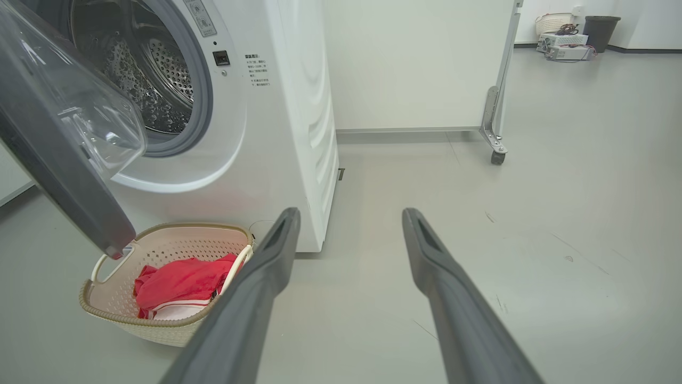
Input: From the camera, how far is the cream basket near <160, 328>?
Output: About 44.8 cm.
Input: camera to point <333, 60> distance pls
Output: About 94.8 cm.
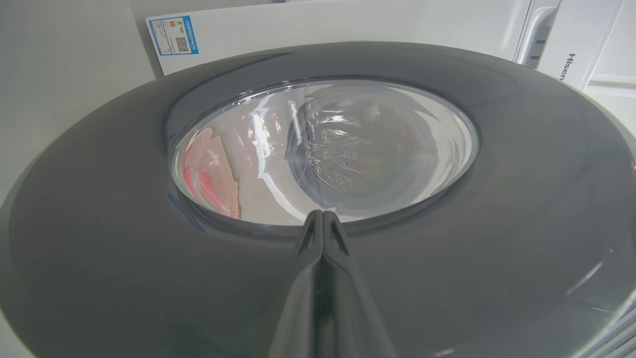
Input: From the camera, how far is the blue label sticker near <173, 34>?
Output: About 47.0 cm.
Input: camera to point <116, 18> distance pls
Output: About 44.3 cm.
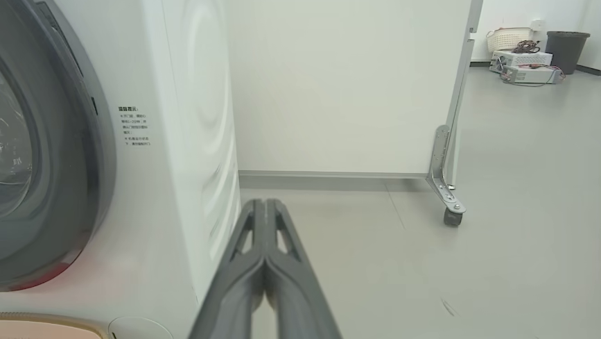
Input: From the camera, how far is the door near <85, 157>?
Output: About 33.8 cm.
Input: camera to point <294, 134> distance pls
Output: About 104.8 cm.
